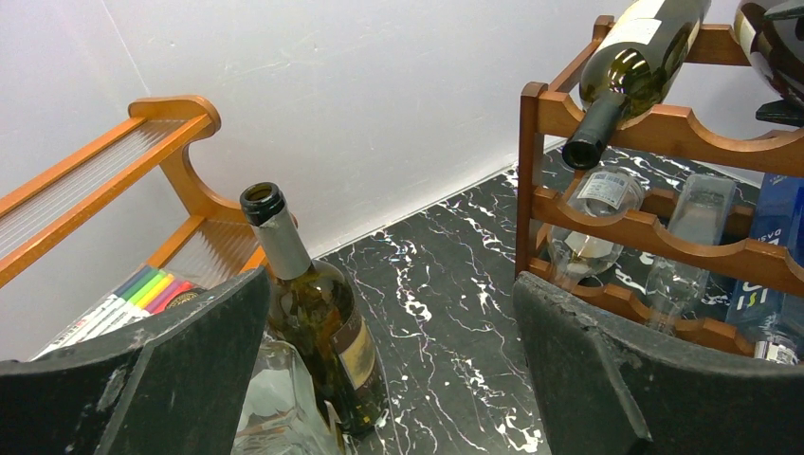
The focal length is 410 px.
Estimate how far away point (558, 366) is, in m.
0.109
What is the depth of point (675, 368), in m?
0.065
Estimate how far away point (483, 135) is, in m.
0.714
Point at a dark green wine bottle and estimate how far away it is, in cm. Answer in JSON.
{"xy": [317, 321], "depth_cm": 31.9}
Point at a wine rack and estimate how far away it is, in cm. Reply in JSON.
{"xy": [666, 133], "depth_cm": 32.7}
